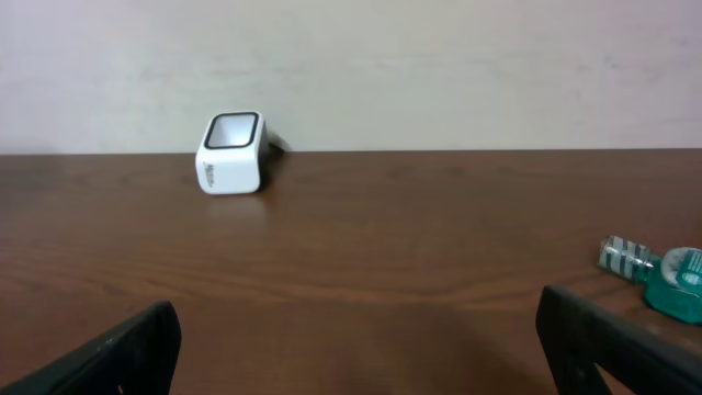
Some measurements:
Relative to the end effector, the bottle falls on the right.
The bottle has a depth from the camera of 28.6cm.
